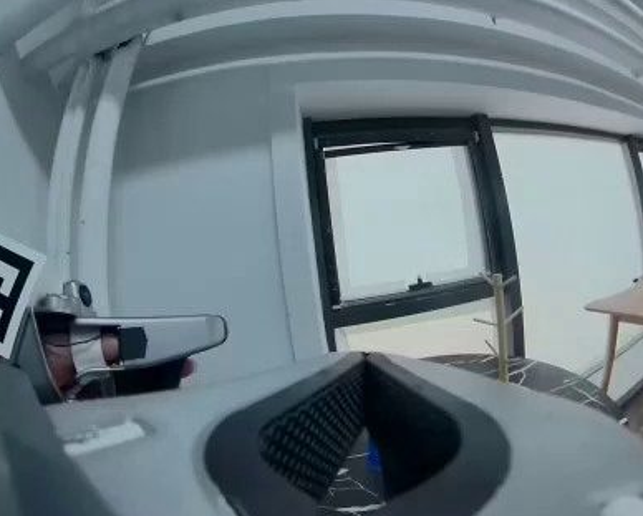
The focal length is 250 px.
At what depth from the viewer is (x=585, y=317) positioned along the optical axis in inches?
42.38

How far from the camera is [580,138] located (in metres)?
1.070

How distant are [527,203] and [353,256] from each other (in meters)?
1.053

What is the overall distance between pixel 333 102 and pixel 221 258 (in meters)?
0.765

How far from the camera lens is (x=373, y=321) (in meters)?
1.084

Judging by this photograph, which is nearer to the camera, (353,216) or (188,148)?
(188,148)

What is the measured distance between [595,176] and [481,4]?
155.3 cm

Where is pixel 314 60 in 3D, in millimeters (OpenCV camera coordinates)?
(-58, -755, 799)

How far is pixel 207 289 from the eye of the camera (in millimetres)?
812

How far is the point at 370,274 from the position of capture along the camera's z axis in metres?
1.164

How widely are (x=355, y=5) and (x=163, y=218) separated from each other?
102.8 cm

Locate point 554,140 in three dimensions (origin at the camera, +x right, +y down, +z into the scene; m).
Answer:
(1.515, -0.754, 1.088)

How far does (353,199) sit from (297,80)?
580 millimetres

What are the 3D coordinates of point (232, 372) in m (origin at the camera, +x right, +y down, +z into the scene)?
(-0.298, 0.377, 0.804)

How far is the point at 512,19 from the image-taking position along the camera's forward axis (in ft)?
1.777

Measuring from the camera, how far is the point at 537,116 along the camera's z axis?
991mm

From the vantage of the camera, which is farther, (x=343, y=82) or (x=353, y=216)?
(x=353, y=216)

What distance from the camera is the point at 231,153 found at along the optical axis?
2.655 ft

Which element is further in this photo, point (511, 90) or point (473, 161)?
point (473, 161)

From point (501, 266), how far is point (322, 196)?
0.939m

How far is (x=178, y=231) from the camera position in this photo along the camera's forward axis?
816 millimetres
